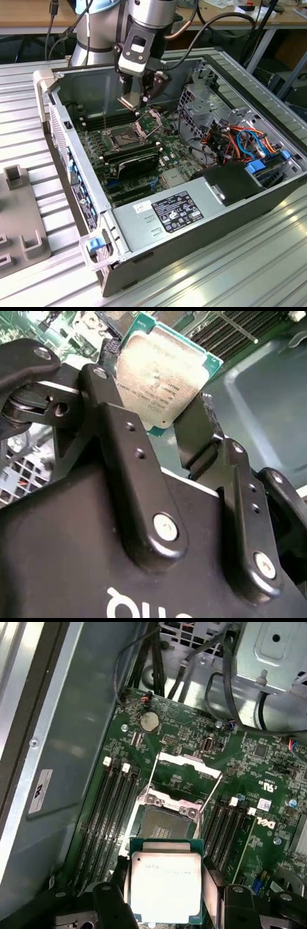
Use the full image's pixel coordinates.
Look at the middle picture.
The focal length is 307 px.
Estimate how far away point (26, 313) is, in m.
0.243
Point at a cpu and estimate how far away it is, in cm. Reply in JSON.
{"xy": [161, 377], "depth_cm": 14.6}
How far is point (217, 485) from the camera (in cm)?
10.9
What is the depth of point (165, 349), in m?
0.138
